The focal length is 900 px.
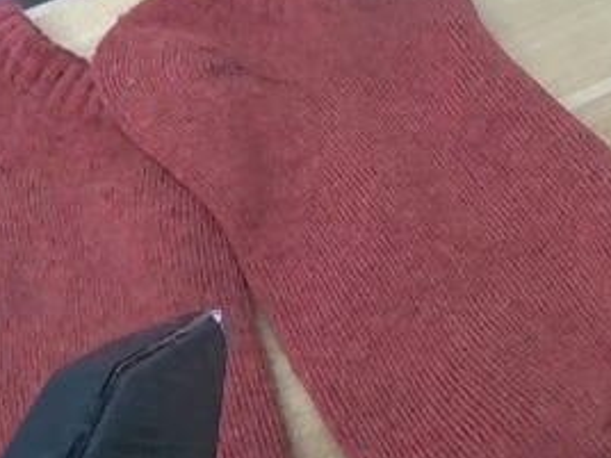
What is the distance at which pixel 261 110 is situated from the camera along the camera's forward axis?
8.12 inches

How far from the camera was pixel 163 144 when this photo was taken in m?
0.198

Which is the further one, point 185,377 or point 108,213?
point 108,213

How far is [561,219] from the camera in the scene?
180 mm

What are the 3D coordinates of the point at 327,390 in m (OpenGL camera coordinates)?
(0.004, -0.029, -0.163)

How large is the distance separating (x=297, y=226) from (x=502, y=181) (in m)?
0.044

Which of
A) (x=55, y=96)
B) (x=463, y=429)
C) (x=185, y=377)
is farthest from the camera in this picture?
(x=55, y=96)

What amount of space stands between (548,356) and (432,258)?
30 mm

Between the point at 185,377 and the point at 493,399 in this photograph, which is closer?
the point at 185,377

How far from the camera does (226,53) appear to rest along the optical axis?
0.709 feet

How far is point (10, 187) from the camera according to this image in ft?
0.664

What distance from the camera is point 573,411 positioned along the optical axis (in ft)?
0.510

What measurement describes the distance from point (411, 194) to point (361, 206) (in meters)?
0.011

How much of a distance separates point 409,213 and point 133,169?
0.060 m

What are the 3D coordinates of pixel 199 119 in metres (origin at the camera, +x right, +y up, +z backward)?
(-0.022, 0.024, -0.202)

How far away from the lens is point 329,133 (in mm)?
201

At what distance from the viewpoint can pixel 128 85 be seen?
0.209 metres

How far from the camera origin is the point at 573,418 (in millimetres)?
155

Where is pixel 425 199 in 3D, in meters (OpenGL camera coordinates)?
(0.025, 0.006, -0.186)

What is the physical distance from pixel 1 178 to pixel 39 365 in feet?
0.151

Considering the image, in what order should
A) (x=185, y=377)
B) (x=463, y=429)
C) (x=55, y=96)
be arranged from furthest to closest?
(x=55, y=96)
(x=463, y=429)
(x=185, y=377)

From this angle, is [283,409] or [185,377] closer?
[185,377]

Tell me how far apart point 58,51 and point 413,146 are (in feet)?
0.287
